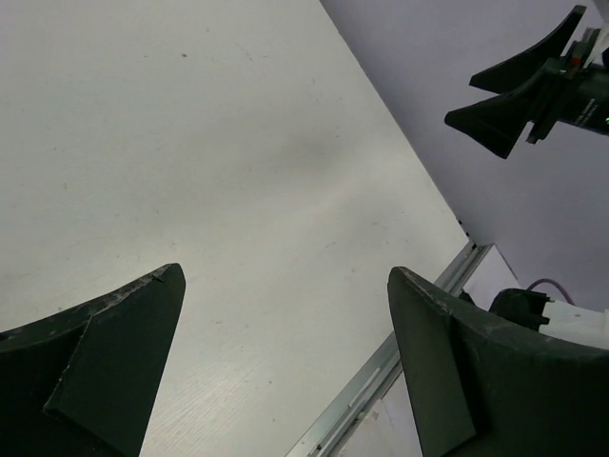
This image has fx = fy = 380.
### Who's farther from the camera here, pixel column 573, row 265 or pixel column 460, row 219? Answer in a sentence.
As for pixel column 573, row 265 and pixel column 460, row 219, the farther away is pixel column 460, row 219.

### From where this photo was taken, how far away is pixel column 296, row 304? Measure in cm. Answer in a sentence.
The camera is separated from pixel column 296, row 304 by 46.4 cm.

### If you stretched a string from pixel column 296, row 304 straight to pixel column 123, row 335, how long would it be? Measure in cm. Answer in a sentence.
The direct distance between pixel column 296, row 304 and pixel column 123, row 335 works out to 37.0 cm.

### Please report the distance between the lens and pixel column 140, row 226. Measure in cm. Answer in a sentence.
The distance from the camera to pixel column 140, row 226 comes out to 38.8 cm.

